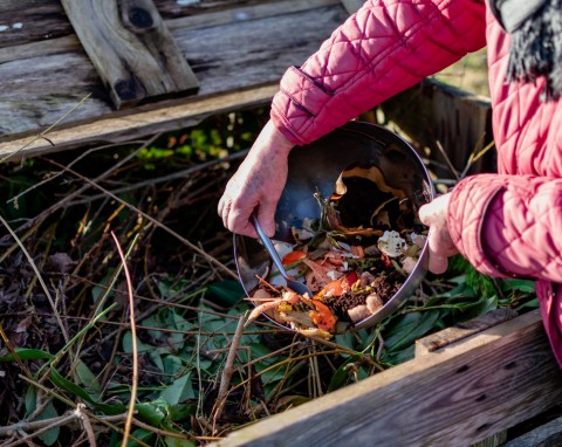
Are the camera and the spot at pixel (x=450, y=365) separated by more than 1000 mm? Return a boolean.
true
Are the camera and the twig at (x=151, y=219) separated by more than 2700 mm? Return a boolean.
false
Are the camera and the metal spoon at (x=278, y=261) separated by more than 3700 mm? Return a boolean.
false
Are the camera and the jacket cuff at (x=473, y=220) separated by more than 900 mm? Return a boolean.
true
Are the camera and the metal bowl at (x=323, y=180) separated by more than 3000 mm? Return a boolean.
false
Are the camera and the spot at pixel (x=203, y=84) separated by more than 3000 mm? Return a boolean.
false
